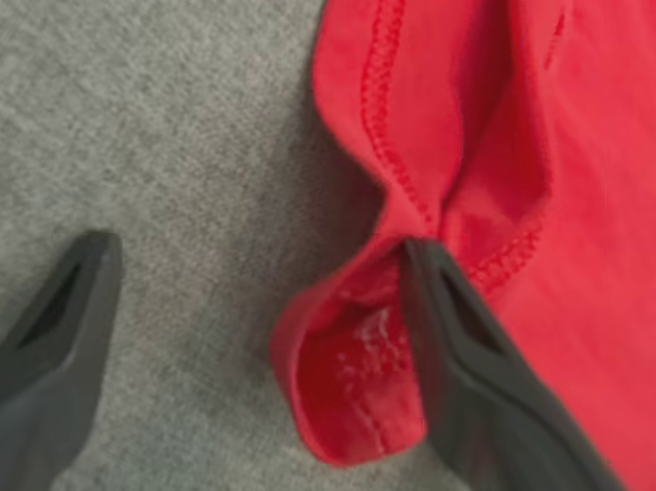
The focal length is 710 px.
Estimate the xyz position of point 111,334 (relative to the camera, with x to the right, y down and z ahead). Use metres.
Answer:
(-0.028, 0.011, 0.089)

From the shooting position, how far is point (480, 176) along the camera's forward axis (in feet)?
0.461

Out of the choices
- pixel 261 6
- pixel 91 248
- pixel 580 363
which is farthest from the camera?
pixel 580 363

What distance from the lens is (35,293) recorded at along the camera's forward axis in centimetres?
8.3

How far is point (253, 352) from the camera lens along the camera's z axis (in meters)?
0.111

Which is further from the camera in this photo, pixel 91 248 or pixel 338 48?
pixel 338 48

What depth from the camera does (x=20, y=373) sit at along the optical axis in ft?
0.241

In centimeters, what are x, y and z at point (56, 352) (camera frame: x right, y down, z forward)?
(-3.0, 1.2, 7.6)

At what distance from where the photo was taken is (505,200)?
5.35 inches

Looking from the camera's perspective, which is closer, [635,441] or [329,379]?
[329,379]

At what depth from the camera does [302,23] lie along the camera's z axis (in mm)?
116

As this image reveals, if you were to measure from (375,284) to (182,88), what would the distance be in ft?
0.145

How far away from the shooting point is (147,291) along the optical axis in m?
0.098

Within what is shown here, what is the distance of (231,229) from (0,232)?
1.38 inches

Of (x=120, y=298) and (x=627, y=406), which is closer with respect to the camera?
(x=120, y=298)

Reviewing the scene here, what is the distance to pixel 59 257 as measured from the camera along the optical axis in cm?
8.9

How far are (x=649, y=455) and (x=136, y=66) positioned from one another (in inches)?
6.62

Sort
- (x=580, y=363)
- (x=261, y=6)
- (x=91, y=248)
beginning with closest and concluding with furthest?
(x=91, y=248), (x=261, y=6), (x=580, y=363)

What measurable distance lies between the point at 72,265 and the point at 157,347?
20 millimetres

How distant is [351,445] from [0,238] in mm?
65

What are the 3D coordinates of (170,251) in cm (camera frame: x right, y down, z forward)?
(-2.3, 0.1, 10.0)

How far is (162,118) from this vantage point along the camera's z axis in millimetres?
98
